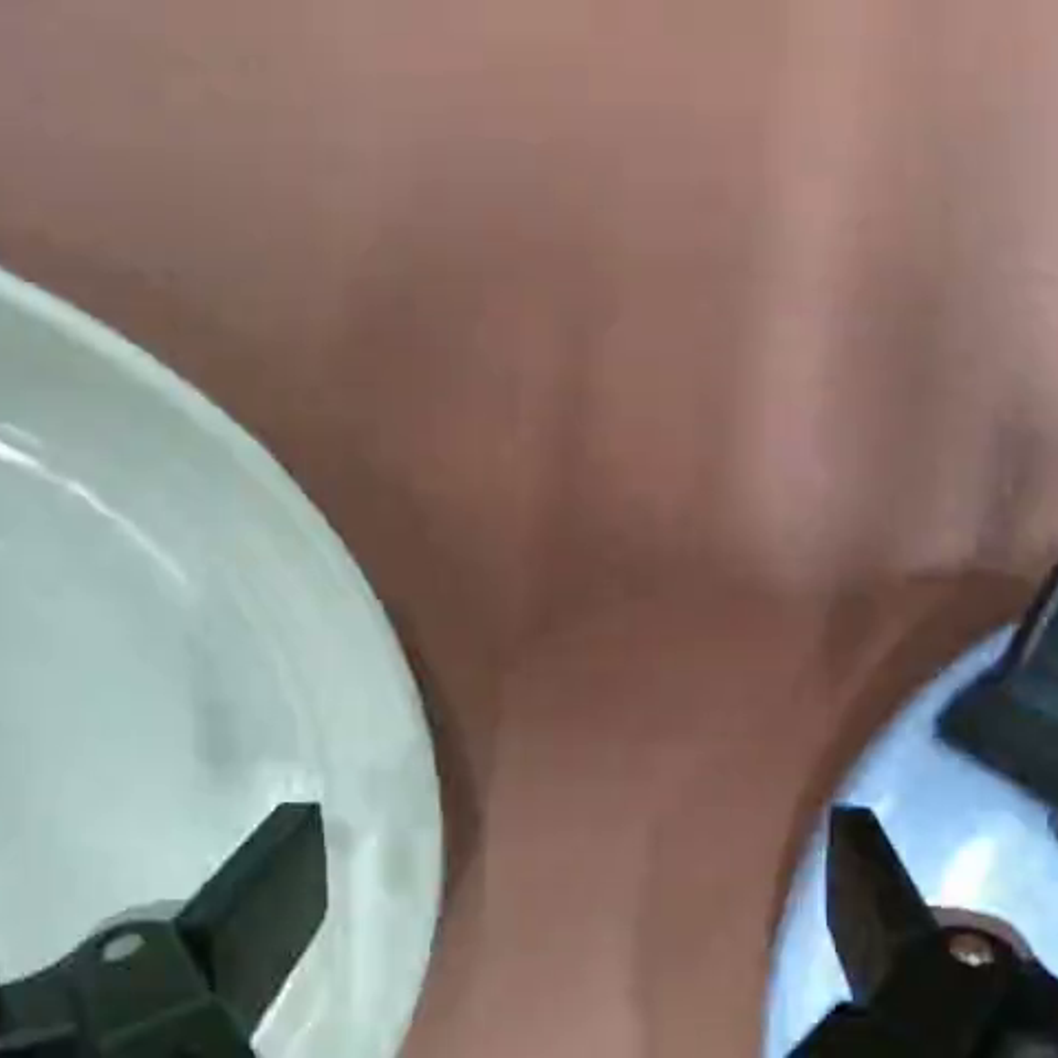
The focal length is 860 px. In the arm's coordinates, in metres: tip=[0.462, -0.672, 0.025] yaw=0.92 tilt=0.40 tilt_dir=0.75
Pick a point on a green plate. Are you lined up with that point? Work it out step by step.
Green plate: at (115, 598)
Going straight down, the gripper lands at: (532, 745)
Offset right in the picture ≈ -0.076 m
Offset up in the picture ≈ 0.042 m
Picture right, in the arm's axes = (cos(yaw), sin(yaw)) = (cos(0.92), sin(0.92)) = (0.606, 0.796)
Picture up, in the arm's axes = (-sin(yaw), cos(yaw)) = (-0.796, 0.606)
Move = offset right × picture right + offset up × picture up = -0.076 × (0.606, 0.796) + 0.042 × (-0.796, 0.606) = (-0.079, -0.035) m
Target = tip + move = (0.462, -0.672) + (-0.079, -0.035) = (0.383, -0.707) m
Length of the move = √((-0.079)² + (-0.035)²) = 0.086 m
Lined up (within 0.02 m)? 0.086 ≥ 0.02, so no
